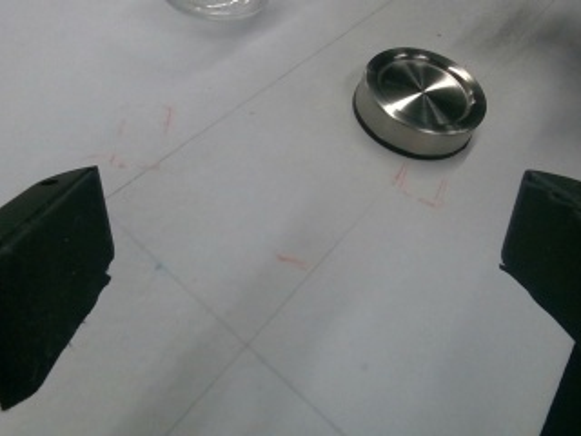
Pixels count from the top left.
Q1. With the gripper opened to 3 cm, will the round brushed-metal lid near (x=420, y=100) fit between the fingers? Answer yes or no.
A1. No

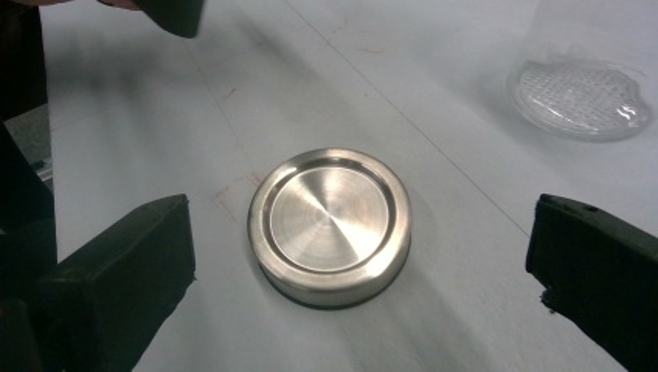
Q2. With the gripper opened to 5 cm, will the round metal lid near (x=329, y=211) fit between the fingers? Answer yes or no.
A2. No

